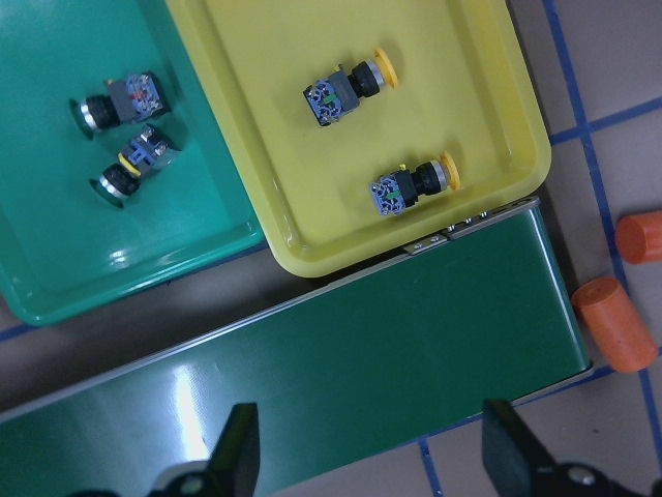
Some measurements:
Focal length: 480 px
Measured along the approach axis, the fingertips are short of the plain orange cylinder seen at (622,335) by 278 millimeters.
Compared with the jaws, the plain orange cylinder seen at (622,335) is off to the right.
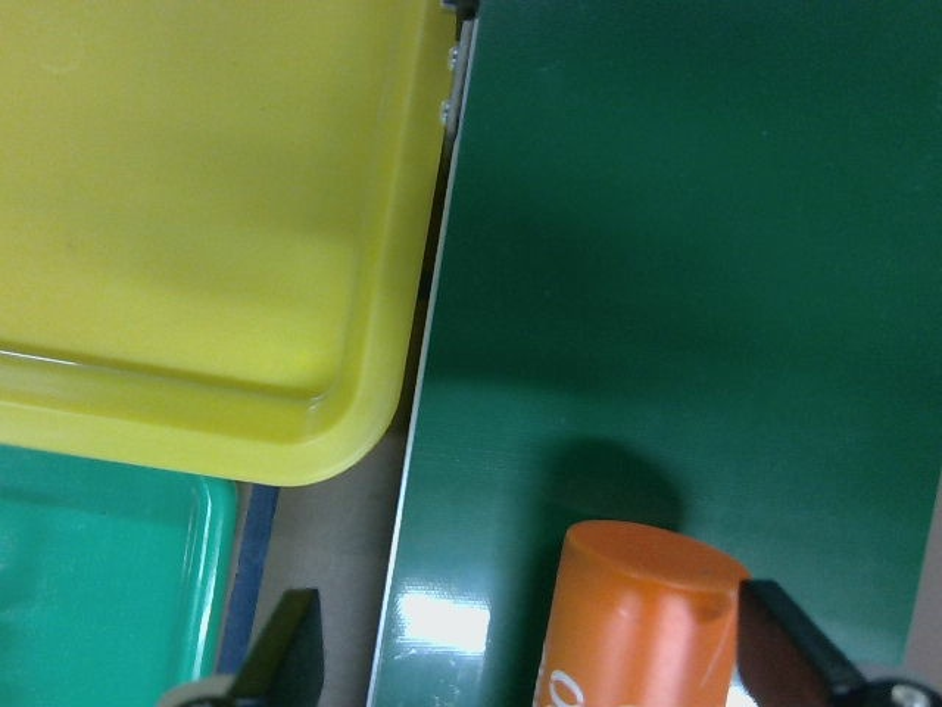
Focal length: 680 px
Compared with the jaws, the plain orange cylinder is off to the right.
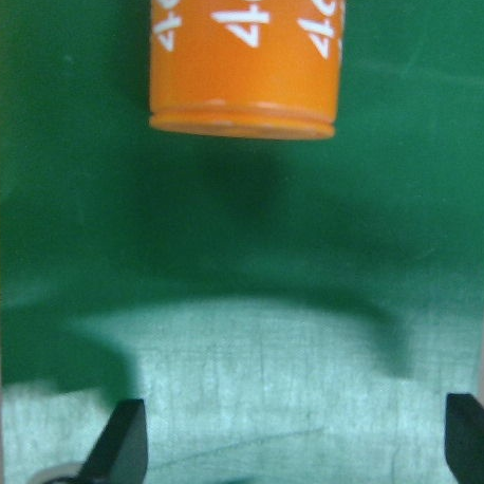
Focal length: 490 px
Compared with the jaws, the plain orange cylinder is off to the left.
